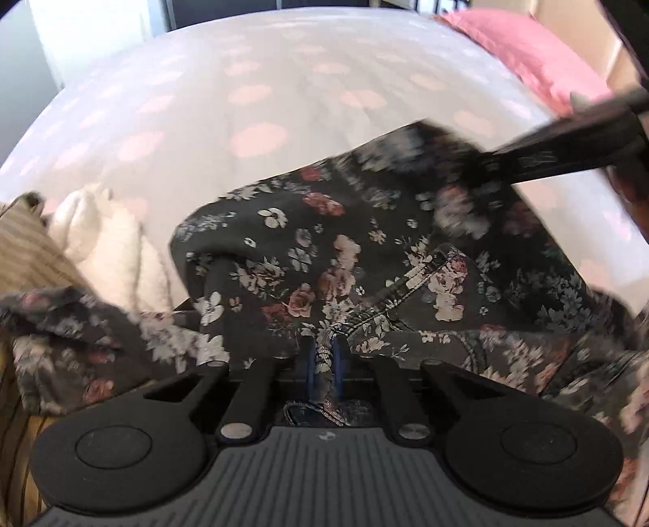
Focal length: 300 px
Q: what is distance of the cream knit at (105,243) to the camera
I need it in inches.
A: 8.1 in
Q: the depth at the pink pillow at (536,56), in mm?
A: 524 mm
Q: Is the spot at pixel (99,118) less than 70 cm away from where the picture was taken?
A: yes
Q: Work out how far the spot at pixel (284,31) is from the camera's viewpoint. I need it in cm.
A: 62.3 cm
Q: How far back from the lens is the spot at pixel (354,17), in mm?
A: 773 mm
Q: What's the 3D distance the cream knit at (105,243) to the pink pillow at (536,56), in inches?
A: 39.9 in
